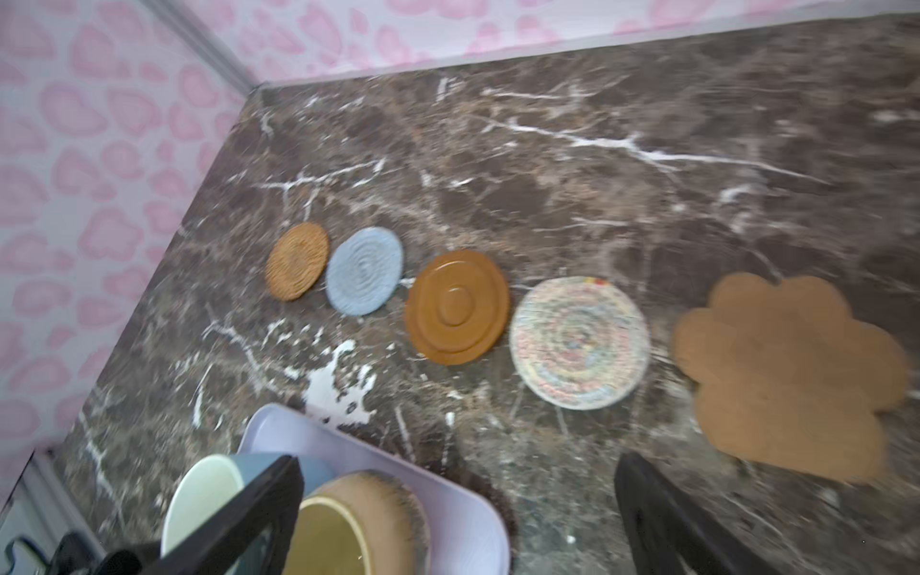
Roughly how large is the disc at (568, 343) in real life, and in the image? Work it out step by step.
Physical size ≈ 10.7 cm
Opposite edges: (510, 343), (649, 343)
Size in pixels = 649 - 510 = 139 px
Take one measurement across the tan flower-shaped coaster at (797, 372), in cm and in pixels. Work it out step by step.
Physical size ≈ 12.2 cm
Opposite edges: (767, 463), (809, 276)
Size in pixels = √((809 - 767)² + (463 - 276)²) = 192 px
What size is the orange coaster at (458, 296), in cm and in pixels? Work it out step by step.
Physical size ≈ 10.7 cm
Opposite edges: (416, 348), (497, 268)
Size in pixels = √((497 - 416)² + (348 - 268)²) = 114 px
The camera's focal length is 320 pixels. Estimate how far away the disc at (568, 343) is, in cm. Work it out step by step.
Distance = focal length × physical size / size in pixels = 320 × 10.7 / 139 = 24.6 cm
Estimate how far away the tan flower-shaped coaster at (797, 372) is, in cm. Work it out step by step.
Distance = focal length × physical size / size in pixels = 320 × 12.2 / 192 = 20.3 cm
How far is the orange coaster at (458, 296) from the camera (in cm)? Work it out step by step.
Distance = focal length × physical size / size in pixels = 320 × 10.7 / 114 = 30.0 cm
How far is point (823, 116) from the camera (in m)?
0.255
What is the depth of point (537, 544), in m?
0.238
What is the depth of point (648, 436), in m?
0.234
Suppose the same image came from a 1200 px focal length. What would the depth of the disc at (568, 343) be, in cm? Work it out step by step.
Distance = focal length × physical size / size in pixels = 1200 × 10.7 / 139 = 92.4 cm
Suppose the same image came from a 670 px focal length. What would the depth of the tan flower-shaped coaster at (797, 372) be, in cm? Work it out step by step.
Distance = focal length × physical size / size in pixels = 670 × 12.2 / 192 = 42.6 cm
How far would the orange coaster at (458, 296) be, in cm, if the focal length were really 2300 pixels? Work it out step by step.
Distance = focal length × physical size / size in pixels = 2300 × 10.7 / 114 = 215.9 cm
